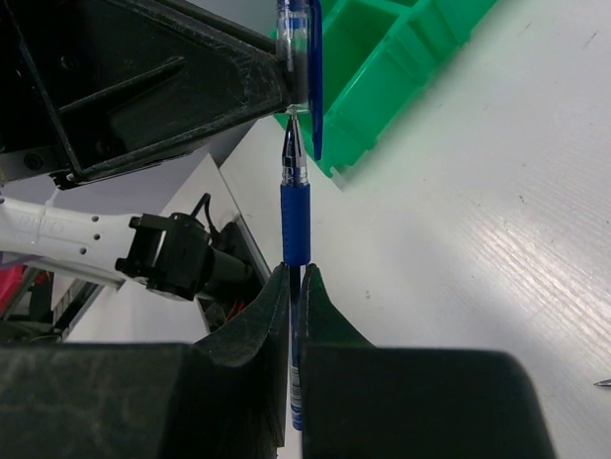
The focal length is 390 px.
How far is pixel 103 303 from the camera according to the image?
0.78 m

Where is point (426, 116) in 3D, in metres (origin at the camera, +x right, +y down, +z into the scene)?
(0.130, -0.121, 0.411)

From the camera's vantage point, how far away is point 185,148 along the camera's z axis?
0.14 m

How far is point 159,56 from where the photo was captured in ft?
0.39

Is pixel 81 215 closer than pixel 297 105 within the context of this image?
No

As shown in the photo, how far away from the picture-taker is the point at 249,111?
115 mm

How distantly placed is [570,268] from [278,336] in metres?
0.27

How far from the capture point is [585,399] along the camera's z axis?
0.24 metres

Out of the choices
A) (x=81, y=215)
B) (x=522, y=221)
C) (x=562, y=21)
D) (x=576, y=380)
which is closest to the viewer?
(x=576, y=380)

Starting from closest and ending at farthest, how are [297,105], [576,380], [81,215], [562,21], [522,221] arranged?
[297,105] → [576,380] → [522,221] → [562,21] → [81,215]

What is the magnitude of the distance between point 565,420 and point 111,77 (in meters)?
0.31

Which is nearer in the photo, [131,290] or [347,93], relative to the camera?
[347,93]

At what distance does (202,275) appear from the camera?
0.43 m

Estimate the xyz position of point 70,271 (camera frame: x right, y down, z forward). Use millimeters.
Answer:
(-420, 75, 696)

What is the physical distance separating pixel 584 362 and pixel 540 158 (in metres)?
0.16

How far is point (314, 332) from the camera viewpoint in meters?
0.09

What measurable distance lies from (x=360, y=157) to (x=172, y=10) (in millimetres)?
353

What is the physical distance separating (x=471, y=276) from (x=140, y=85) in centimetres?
28.2

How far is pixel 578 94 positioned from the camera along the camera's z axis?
31.2cm

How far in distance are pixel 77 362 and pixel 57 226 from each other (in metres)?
0.43

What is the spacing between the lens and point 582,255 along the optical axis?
0.27 meters

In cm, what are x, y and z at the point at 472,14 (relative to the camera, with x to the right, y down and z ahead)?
(17.3, -22.4, 39.5)

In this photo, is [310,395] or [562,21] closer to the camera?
[310,395]
